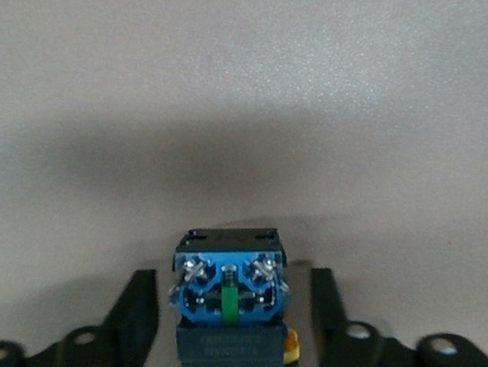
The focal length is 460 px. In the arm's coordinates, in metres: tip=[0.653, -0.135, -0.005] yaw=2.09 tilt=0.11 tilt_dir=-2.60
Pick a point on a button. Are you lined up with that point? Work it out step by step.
Button: at (227, 306)
Where the gripper would land: (232, 290)
Error right in the picture ≈ 0.000 m
Error up in the picture ≈ 0.007 m (measured parallel to the ground, though from here the point appears below the landing spot)
Picture right, in the arm's axes = (cos(yaw), sin(yaw)) = (cos(2.09), sin(2.09)) = (-0.496, 0.868)
Picture up, in the arm's axes = (-sin(yaw), cos(yaw)) = (-0.868, -0.496)
Move = error right × picture right + error up × picture up = 0.000 × (-0.496, 0.868) + 0.007 × (-0.868, -0.496) = (-0.006, -0.003) m
Target = tip + move = (0.653, -0.135) + (-0.006, -0.003) = (0.647, -0.138) m
Distance to move = √((-0.006)² + (-0.003)²) = 0.007 m
Lined up (within 0.02 m)? 0.007 < 0.02, so yes
